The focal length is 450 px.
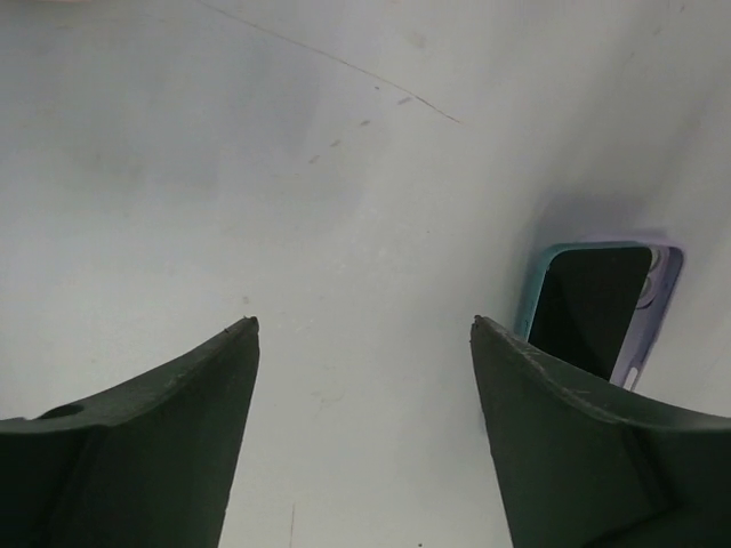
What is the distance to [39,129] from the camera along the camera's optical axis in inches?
6.38

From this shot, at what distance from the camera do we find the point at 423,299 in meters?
0.234

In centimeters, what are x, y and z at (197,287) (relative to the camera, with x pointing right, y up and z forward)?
(-7.7, -0.7, 20.0)

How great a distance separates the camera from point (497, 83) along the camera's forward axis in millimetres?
200

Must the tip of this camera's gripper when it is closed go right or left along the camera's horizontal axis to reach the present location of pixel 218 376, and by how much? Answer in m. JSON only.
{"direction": "left", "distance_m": 0.036}

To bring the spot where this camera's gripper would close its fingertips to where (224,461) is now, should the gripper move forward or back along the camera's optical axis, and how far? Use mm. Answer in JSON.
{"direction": "back", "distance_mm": 34}

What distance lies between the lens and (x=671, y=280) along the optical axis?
0.899 feet

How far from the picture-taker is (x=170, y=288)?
0.646 ft

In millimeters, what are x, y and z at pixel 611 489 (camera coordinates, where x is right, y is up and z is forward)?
(36, -32, 65)

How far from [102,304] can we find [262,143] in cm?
9.9

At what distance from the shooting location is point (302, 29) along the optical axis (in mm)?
172

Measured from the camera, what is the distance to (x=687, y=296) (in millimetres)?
283

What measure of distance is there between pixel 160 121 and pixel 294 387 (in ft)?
0.459

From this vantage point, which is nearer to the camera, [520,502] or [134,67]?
[520,502]

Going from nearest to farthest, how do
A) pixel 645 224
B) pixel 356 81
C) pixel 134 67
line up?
pixel 134 67, pixel 356 81, pixel 645 224

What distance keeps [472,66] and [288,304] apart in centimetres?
13.5

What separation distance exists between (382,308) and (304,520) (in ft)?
0.493

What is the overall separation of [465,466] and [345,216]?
19.1 centimetres

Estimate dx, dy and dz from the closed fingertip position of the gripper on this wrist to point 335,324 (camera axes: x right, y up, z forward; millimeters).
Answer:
(-15, -8, 76)

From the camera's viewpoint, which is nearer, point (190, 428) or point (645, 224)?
point (190, 428)

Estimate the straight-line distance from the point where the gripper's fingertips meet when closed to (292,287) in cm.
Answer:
7.2

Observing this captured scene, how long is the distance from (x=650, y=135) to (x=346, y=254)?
0.170 meters

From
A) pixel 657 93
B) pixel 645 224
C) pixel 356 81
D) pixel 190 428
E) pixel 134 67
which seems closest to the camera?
pixel 190 428

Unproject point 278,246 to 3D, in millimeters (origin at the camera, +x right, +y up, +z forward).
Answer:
(-41, 12, 202)

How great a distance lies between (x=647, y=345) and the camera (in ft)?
0.951

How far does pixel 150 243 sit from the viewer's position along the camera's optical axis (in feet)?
0.615

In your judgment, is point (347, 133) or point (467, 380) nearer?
point (347, 133)
